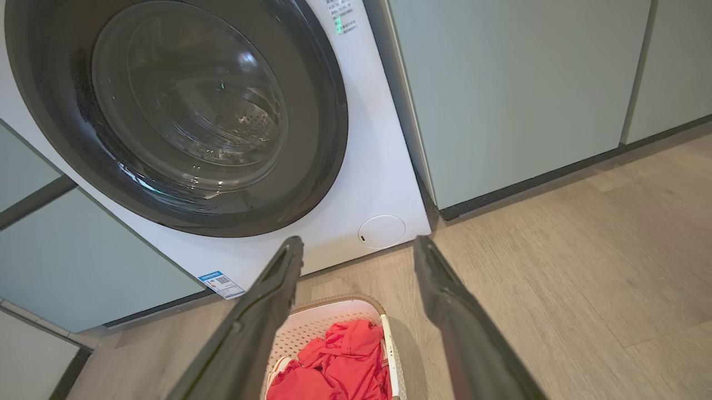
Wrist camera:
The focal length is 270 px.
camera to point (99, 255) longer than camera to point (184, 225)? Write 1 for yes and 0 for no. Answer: 1
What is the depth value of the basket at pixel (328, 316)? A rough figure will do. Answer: About 0.53 m.
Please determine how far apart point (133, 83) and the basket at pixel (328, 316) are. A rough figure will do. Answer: About 0.52 m.
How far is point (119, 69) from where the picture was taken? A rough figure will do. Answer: About 0.41 m.
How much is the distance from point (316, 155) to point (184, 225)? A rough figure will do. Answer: About 0.31 m.
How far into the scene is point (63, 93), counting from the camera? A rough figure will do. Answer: About 0.39 m.
